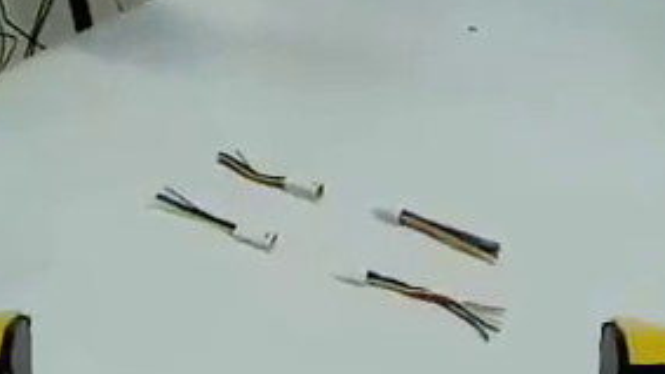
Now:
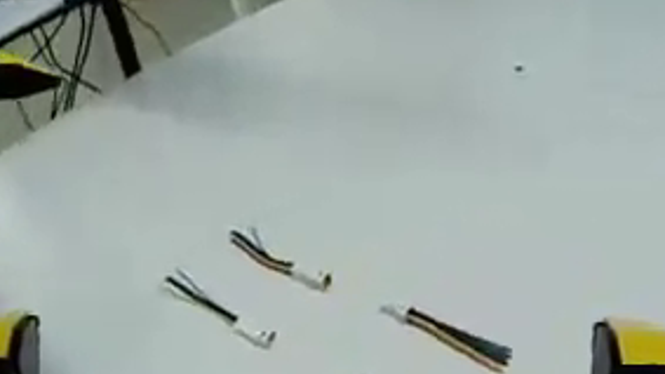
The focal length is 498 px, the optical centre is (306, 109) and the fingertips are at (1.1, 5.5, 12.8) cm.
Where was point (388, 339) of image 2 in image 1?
[384, 237]
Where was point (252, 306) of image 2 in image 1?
[247, 216]
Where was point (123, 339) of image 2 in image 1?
[118, 252]
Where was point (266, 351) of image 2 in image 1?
[268, 253]
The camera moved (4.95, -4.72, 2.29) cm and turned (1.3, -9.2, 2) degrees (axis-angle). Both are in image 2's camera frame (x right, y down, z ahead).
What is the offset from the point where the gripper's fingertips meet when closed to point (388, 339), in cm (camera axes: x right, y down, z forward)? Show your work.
Same point in image 1: (384, 237)
Lens distortion: too large to triangulate
Depth by eye ~ 25.7 cm
Right of the camera ~ 4.6 cm
Down from the camera ~ 13.0 cm
From the fingertips = (right, down, depth) - fingertips = (4.6, 13.0, 25.7) - (1.1, 5.5, 12.8) = (3.5, 7.5, 12.9) cm
Between the fingers? no
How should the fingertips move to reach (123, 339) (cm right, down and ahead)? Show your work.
Same point in image 1: (118, 252)
Lens distortion: too large to triangulate
Depth by eye ~ 28.0 cm
Right of the camera ~ -11.8 cm
Down from the camera ~ 14.8 cm
From the fingertips = (right, down, depth) - fingertips = (-11.8, 14.8, 28.0) - (1.1, 5.5, 12.8) = (-12.9, 9.3, 15.2) cm
Between the fingers? no
